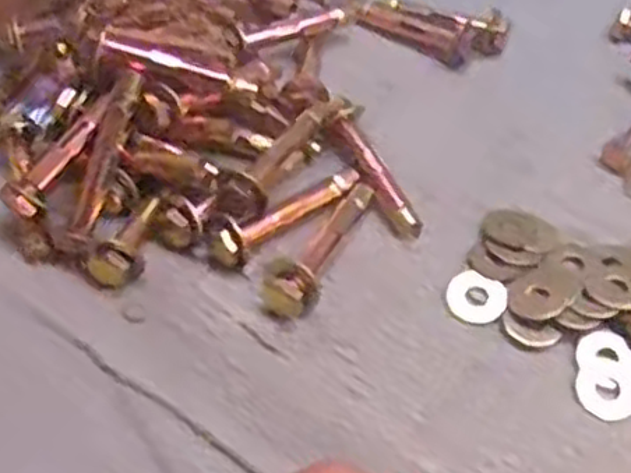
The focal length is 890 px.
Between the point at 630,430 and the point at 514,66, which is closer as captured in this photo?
the point at 630,430

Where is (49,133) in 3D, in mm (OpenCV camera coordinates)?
(-97, -38, 326)

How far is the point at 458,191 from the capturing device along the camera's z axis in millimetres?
347

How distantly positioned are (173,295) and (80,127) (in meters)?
0.070

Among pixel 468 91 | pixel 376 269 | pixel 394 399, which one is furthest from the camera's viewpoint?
pixel 468 91

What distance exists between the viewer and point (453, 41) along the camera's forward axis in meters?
0.397

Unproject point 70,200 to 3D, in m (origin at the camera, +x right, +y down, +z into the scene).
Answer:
(-0.086, -0.013, 0.314)

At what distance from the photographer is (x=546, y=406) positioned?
29.4 centimetres

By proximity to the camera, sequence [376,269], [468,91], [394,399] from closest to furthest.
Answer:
[394,399] → [376,269] → [468,91]

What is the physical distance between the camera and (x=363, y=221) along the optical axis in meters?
0.334

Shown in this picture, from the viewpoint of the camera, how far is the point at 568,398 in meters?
0.296

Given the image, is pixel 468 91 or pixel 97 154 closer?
pixel 97 154

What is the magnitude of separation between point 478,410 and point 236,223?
103mm

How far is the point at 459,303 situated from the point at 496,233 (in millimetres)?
35

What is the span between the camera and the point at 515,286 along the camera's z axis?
0.321 metres

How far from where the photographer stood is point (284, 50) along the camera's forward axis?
38.1 centimetres

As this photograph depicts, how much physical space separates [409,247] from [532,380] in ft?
0.216

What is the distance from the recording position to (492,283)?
0.322m

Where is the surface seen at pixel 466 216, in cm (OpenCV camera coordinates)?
(5.8, -0.7, 34.0)

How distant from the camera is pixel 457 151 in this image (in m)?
0.361

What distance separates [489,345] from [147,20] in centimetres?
17.8

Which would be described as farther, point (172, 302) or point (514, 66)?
point (514, 66)

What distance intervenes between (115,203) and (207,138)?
4.2 cm
